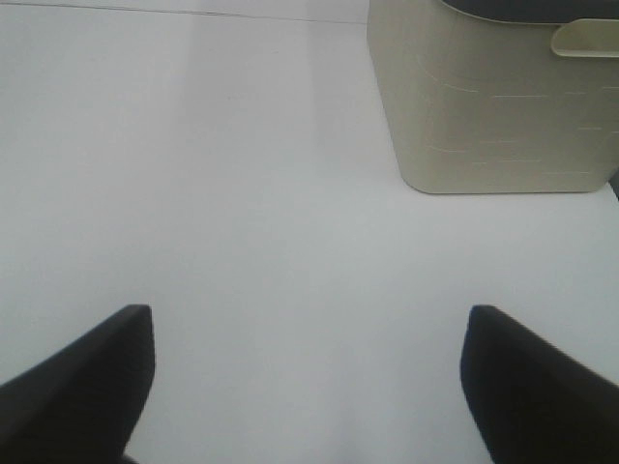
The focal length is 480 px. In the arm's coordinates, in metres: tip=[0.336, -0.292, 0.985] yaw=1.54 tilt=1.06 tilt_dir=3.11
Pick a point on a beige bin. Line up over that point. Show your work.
Beige bin: at (493, 107)
Spot straight below the gripper: below the image
Gap right in the image ≈ 0.157 m
Gap up in the image ≈ 0.267 m
Image right, in the arm's axes = (cos(yaw), sin(yaw)) = (cos(1.54), sin(1.54)) = (0.031, 1.000)
Image up, in the arm's axes = (-sin(yaw), cos(yaw)) = (-1.000, 0.031)
Move = gap right × image right + gap up × image up = 0.157 × (0.031, 1.000) + 0.267 × (-1.000, 0.031) = (-0.262, 0.165) m
Target = tip + move = (0.336, -0.292) + (-0.262, 0.165) = (0.074, -0.127) m
Length of the move = √((-0.262)² + 0.165²) = 0.310 m
Lined up to begin with (within 0.02 m)? 0.310 ≥ 0.02, so no
